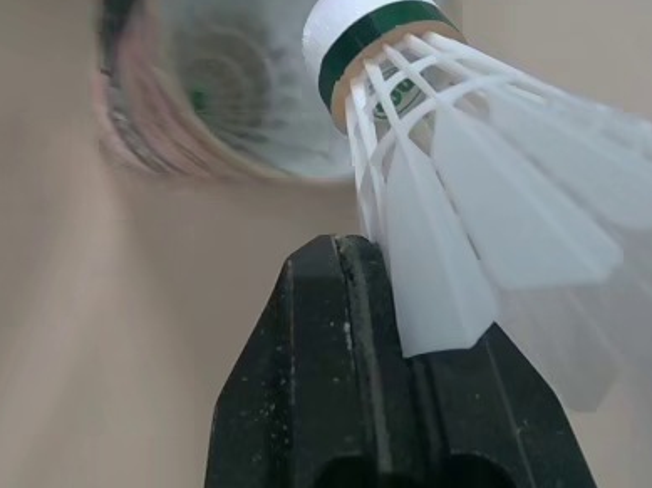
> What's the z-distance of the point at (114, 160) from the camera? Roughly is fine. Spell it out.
Two hundred sixty-five millimetres.
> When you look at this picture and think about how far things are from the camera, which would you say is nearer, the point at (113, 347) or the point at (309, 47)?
The point at (309, 47).
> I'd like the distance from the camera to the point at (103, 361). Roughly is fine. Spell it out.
Two hundred thirty-six millimetres.
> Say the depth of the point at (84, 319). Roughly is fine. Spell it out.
Two hundred thirty-seven millimetres.
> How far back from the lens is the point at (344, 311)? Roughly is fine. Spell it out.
Sixty-nine millimetres.
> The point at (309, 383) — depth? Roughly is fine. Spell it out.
Sixty-two millimetres.
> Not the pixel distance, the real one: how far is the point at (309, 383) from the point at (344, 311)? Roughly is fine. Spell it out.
Ten millimetres.
